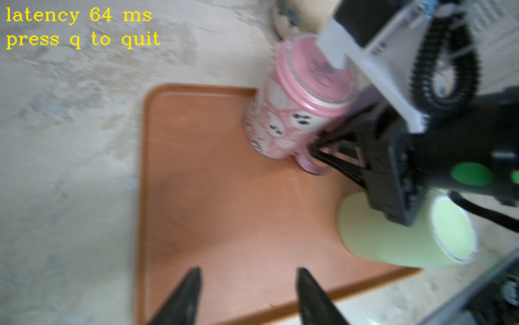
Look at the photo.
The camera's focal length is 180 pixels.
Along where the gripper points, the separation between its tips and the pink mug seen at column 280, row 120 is twelve centimetres.
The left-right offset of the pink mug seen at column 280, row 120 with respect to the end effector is three centimetres to the right.
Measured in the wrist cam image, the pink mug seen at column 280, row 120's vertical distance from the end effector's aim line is four centimetres up.
